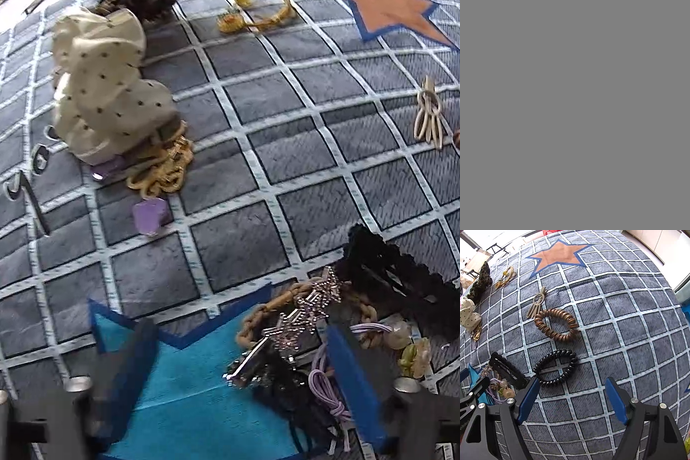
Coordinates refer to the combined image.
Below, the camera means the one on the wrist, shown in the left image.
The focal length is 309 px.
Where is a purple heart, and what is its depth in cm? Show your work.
Pixel: (149, 215)
Edges: (133, 220), (169, 214)
Apparent size = √((169 - 133)² + (220 - 214)²) = 36 px
Real size ≈ 1.8 cm
Distance from the camera = focal length · real size / apparent size = 309 · 1.8 / 36 = 15.5 cm
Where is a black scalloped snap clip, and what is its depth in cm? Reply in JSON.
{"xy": [403, 281], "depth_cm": 13.1}
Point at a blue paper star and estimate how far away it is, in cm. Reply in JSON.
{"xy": [178, 405], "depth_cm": 12.5}
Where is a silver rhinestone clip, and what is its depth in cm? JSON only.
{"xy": [289, 325], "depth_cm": 12.0}
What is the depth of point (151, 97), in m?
0.14
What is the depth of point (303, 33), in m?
0.18
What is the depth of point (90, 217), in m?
0.15
